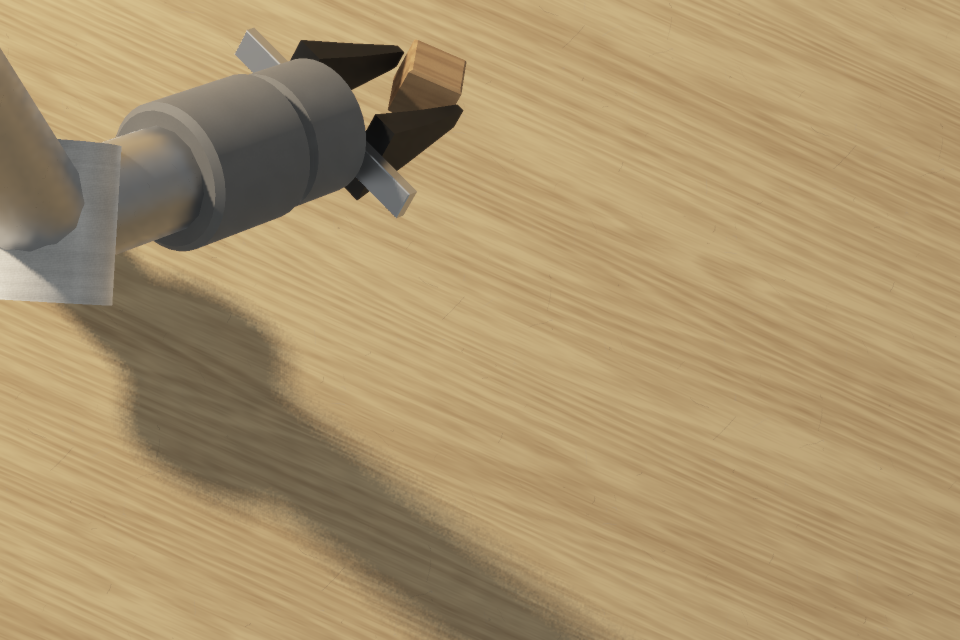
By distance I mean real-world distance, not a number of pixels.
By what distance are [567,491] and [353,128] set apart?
0.456 metres

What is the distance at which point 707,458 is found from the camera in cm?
175.4

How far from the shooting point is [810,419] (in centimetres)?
175.4

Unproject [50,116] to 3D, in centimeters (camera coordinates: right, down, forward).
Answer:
(-24.1, -11.4, 175.4)

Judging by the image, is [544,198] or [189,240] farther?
[544,198]

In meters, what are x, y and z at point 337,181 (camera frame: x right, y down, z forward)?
(-0.062, -0.060, 1.355)

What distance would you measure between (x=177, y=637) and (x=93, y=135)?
0.938 ft

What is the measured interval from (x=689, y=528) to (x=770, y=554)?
48 mm

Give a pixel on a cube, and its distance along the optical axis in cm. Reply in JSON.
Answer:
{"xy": [426, 79], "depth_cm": 141.4}

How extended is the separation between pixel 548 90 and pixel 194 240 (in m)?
0.488

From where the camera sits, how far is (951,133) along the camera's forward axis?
69.04 inches

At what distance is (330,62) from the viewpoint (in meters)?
1.385

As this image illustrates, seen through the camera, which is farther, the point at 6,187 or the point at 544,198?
the point at 544,198

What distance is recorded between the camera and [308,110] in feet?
4.364

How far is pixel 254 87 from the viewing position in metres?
1.321

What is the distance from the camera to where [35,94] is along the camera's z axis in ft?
5.753

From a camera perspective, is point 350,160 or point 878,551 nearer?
point 350,160

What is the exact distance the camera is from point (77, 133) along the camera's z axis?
5.754 ft
